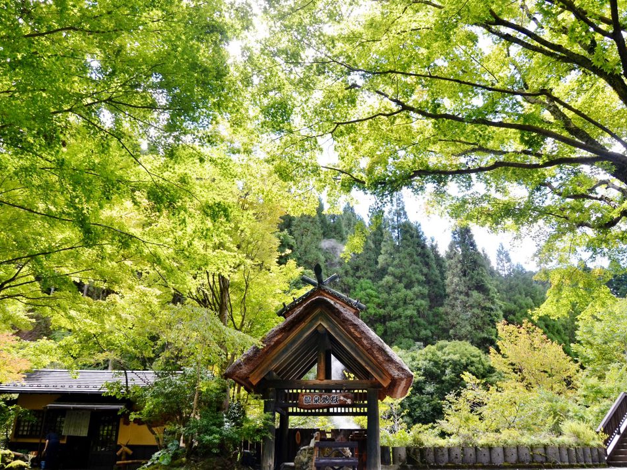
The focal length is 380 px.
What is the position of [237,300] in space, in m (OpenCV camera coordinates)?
(-2.20, 1.91, 11.00)

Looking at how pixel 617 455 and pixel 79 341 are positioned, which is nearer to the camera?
pixel 79 341

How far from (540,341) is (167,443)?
2113cm

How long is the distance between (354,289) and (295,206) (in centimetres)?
3021

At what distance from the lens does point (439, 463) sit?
20.0ft

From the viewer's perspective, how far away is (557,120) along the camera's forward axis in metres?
6.10

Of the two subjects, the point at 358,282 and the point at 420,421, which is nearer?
the point at 420,421

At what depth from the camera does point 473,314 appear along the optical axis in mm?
33260

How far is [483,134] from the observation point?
19.3 ft

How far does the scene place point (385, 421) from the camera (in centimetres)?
1223

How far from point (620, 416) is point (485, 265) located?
31.6 meters

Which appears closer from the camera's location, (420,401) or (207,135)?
(207,135)

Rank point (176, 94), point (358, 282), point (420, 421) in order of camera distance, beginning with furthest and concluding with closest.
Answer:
point (358, 282) → point (420, 421) → point (176, 94)

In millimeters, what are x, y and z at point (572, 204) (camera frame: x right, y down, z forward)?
(5258, -627, 7652)

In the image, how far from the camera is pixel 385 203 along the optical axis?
22.5 ft

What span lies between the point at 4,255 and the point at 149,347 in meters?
4.17

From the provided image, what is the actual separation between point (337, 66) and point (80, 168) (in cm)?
389

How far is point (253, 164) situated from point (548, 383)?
2013cm

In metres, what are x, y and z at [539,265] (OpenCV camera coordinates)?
(5.95, 0.81, 9.92)

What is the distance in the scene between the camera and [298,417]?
39.1 feet

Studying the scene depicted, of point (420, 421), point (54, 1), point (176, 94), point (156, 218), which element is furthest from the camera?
point (420, 421)

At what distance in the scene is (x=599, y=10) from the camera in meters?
4.39

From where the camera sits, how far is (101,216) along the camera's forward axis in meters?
5.77
